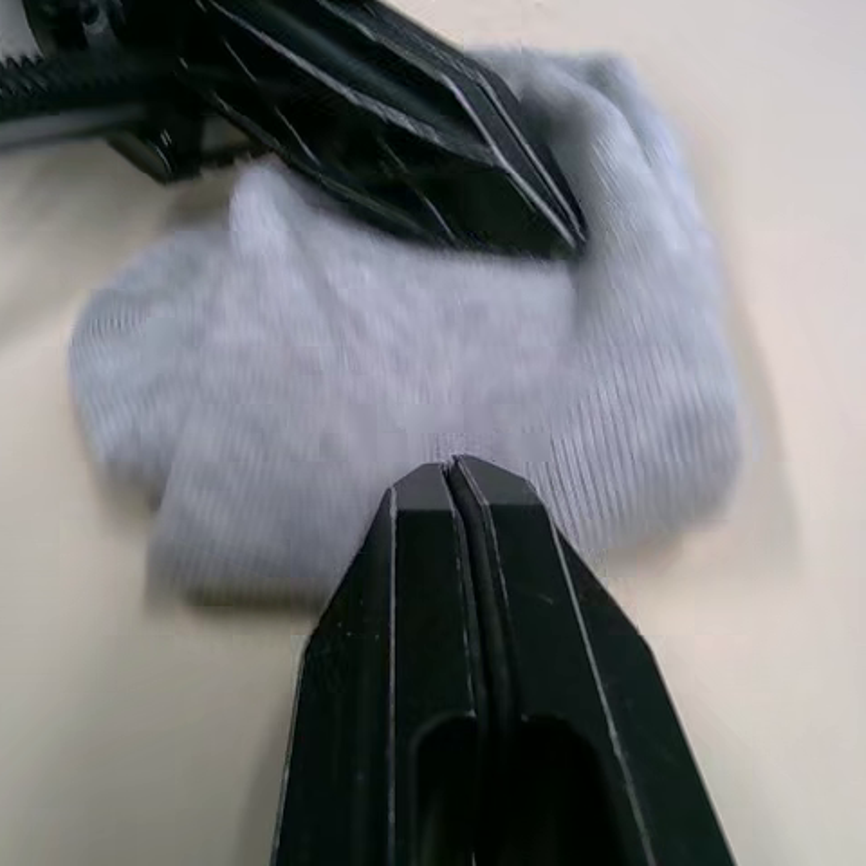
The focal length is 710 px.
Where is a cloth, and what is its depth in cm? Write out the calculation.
Position in the image: (287, 356)
Endpoints: (109, 472), (712, 244)
Span in the image = √((712 − 109)² + (472 − 244)²) = 645 px
Actual span ≈ 10.4 cm
Depth = focal length × actual span / span in the image = 710 × 10.4 / 645 = 11.4 cm
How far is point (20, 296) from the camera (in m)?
0.165
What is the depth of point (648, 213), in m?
0.115
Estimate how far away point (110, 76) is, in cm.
13.0
